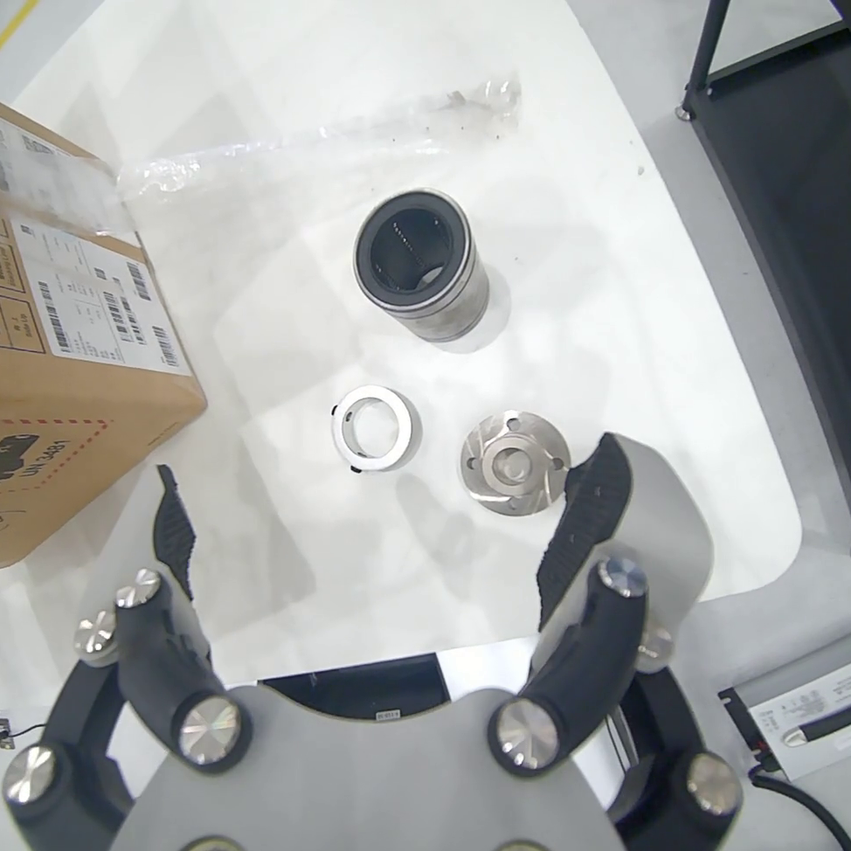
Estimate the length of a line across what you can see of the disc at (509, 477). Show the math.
Real span ≈ 5.8 cm
Edge pixels: (497, 513), (531, 413)
Span in the image = √((531 - 497)² + (513 - 413)²) = 106 px
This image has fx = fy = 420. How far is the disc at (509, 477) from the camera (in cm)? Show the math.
Distance from the camera = focal length · real span / span in the image = 420 · 5.8 / 106 = 23.0 cm
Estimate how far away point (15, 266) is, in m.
0.21
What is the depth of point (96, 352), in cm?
23.6
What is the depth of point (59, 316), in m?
0.23
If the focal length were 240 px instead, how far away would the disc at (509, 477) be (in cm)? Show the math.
Distance from the camera = focal length · real span / span in the image = 240 · 5.8 / 106 = 13.1 cm
